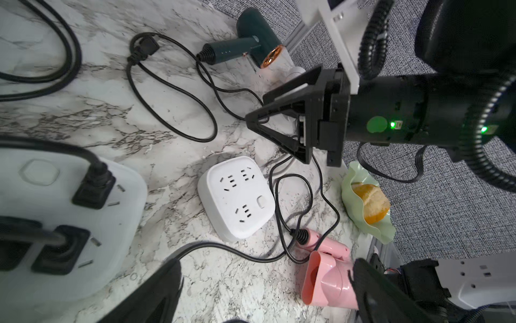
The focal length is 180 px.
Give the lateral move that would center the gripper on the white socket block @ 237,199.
left: 3.3 cm
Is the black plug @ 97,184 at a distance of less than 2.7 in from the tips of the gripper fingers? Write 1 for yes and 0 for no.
0
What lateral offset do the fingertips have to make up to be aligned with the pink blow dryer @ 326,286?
right: 9.1 cm
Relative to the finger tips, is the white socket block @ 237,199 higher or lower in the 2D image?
higher
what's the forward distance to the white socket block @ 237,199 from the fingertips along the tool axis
12.5 cm
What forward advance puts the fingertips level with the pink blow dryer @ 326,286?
9.5 cm
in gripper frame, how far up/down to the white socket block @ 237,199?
down: 5.3 cm
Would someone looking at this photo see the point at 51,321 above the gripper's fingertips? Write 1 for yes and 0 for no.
0
